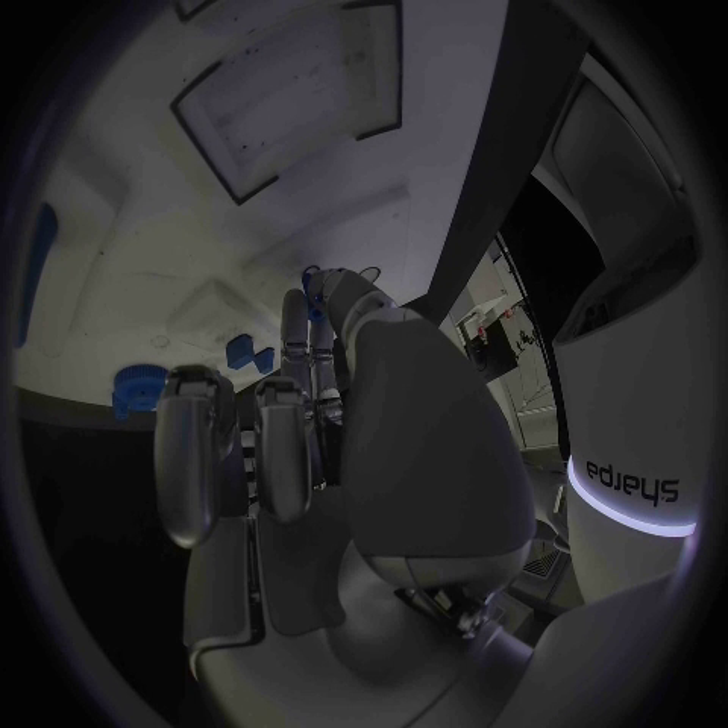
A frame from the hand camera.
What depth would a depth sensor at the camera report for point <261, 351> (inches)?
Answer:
Approximately 7.4 inches.
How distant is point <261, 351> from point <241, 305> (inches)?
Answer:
Roughly 2.6 inches in a straight line.
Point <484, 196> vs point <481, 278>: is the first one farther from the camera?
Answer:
no
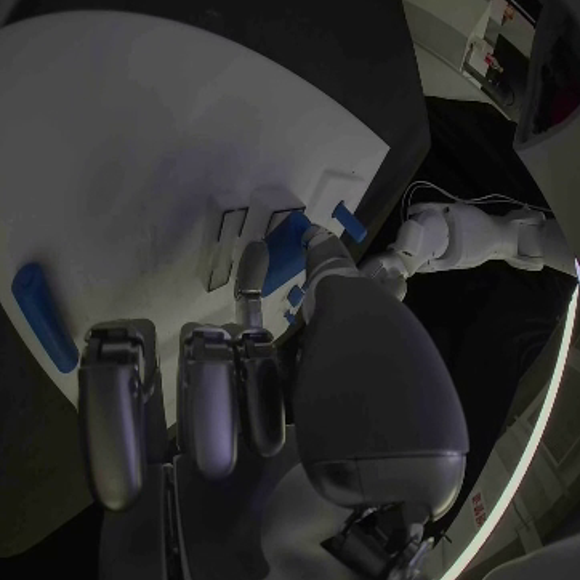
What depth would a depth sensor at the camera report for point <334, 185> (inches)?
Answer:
Approximately 7.9 inches.
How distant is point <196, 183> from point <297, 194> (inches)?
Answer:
Roughly 3.8 inches in a straight line.
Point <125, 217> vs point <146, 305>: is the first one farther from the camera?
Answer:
no
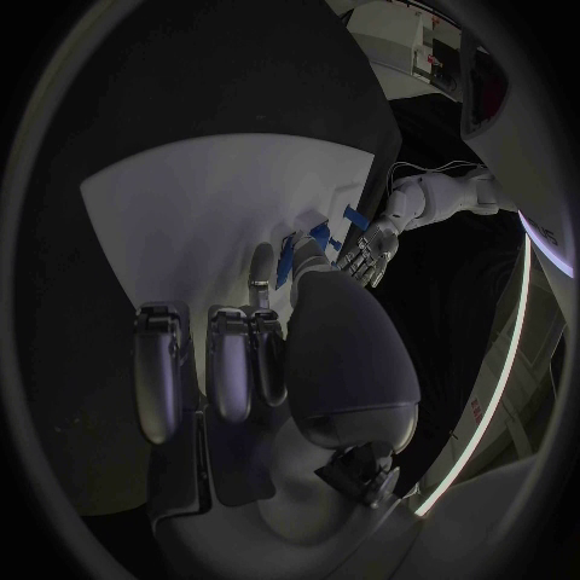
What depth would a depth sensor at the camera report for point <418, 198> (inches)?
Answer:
Approximately 12.4 inches.
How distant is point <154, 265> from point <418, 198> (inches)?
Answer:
Roughly 20.5 inches in a straight line.
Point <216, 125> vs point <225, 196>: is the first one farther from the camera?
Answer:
no
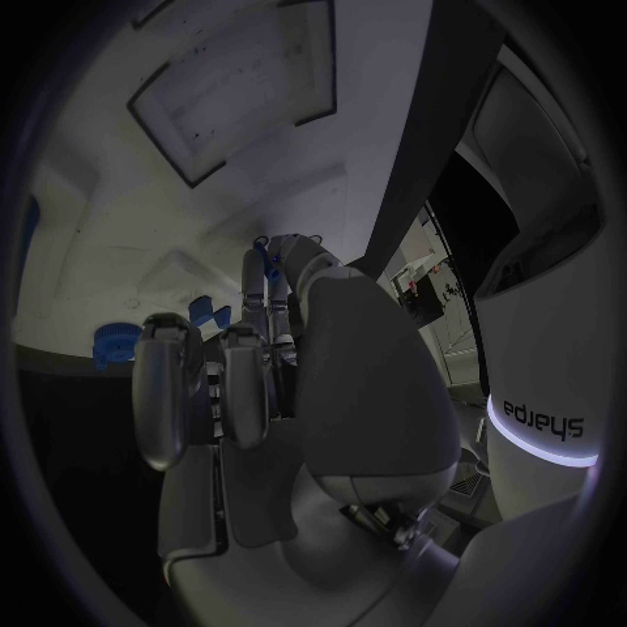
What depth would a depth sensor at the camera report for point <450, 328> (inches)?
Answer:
Approximately 120.5 inches.
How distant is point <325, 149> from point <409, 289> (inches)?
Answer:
Roughly 75.2 inches in a straight line.
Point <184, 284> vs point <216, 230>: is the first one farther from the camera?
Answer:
yes
